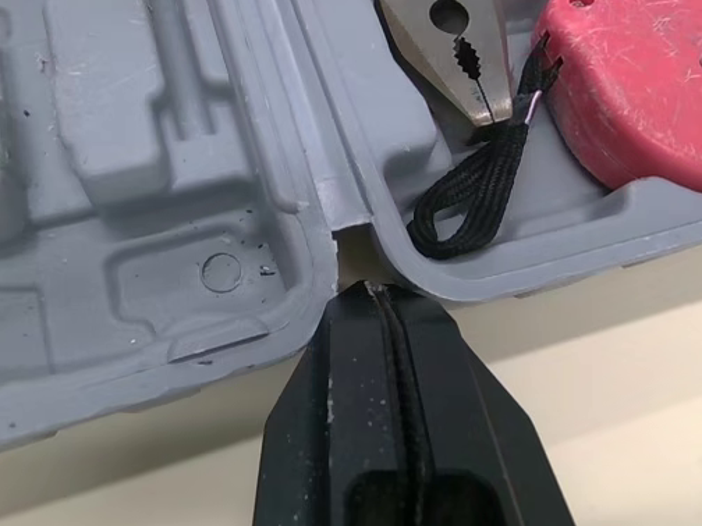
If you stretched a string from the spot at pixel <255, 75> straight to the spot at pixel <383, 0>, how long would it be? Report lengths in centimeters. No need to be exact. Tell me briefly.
Straight-line distance, the spot at pixel <255, 75> to the spot at pixel <383, 0>: 4 centimeters.
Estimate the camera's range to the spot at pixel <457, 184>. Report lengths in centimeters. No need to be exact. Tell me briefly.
The depth of the spot at pixel <457, 184> is 11 centimeters.
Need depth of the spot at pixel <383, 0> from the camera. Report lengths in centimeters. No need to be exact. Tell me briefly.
The spot at pixel <383, 0> is at a depth of 12 centimeters.
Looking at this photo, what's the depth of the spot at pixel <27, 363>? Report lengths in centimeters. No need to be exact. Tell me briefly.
Seen from the camera, the spot at pixel <27, 363> lies at a depth of 10 centimeters.
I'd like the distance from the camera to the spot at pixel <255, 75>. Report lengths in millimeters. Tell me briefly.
The depth of the spot at pixel <255, 75> is 105 millimeters.
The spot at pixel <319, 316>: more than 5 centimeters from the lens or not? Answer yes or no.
Yes
